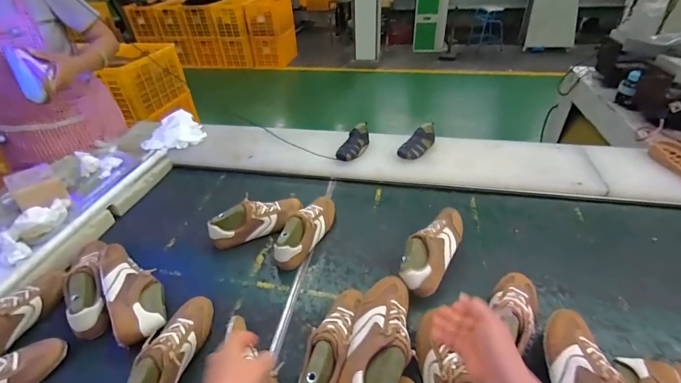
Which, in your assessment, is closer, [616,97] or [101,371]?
[101,371]

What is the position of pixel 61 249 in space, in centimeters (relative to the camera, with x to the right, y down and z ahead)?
(-66.9, 14.0, 80.3)

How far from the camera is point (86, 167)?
1042 mm

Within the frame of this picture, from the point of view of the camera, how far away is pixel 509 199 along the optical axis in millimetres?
963

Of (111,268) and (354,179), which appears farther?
(354,179)

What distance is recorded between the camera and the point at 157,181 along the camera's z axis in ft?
3.630

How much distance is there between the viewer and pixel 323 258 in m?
0.831

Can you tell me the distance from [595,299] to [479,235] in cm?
26.8

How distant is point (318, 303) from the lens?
726 mm

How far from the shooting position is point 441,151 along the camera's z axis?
1.059m

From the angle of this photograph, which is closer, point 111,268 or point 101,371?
point 101,371

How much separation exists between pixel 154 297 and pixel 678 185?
137.9 centimetres

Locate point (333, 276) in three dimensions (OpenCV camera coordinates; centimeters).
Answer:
(-1.6, 20.0, 78.4)

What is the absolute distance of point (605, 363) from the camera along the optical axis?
538 millimetres

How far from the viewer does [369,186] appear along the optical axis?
3.478ft

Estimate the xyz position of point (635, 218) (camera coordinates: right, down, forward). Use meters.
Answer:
(0.775, 0.070, 0.878)

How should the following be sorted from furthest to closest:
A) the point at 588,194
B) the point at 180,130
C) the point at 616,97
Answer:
the point at 616,97, the point at 180,130, the point at 588,194

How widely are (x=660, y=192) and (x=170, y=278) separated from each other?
1352 millimetres

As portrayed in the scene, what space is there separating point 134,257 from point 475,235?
86.2 centimetres

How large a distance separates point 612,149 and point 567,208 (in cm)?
32.1

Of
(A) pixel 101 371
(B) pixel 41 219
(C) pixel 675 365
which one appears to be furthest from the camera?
(B) pixel 41 219

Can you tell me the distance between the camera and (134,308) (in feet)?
2.201

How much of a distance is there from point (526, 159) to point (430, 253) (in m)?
0.548
